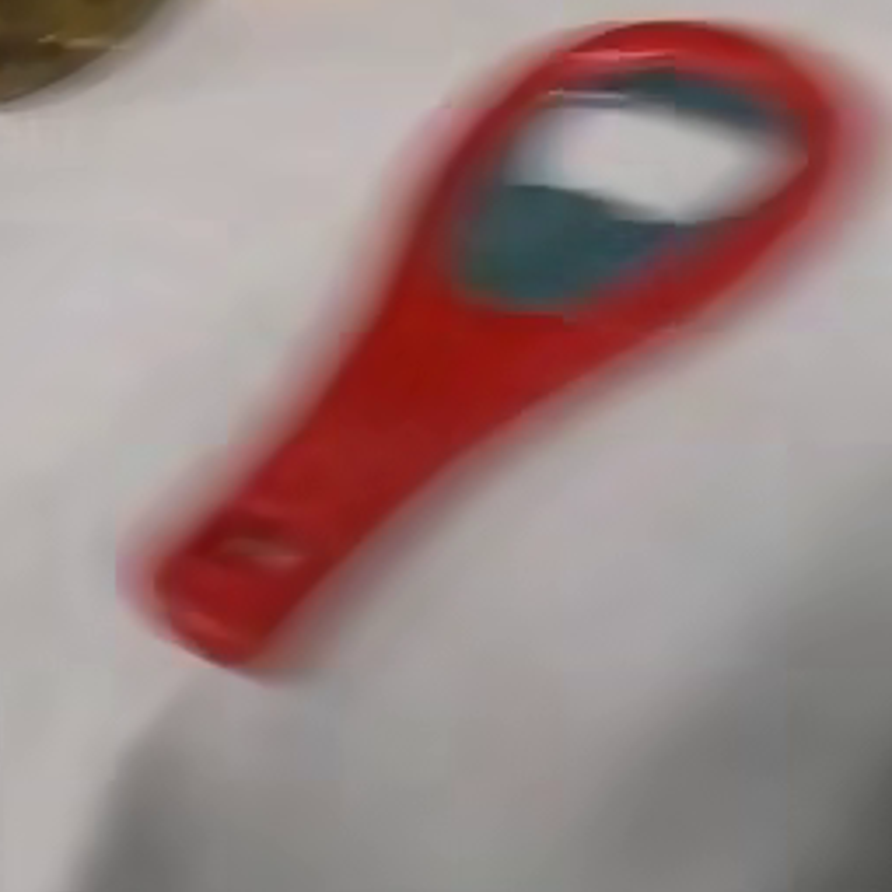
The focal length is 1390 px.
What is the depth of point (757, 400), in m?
0.124
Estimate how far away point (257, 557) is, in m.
0.132
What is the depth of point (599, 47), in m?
0.155
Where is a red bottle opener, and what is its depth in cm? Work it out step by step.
Pixel: (522, 288)
Opposite edges: (150, 602), (779, 47)
Apparent span = sqrt((779 - 150)**2 + (602 - 47)**2) = 839 px
Real span ~ 8.9 cm
Depth = focal length * real span / apparent span = 1390 * 8.9 / 839 = 14.7 cm
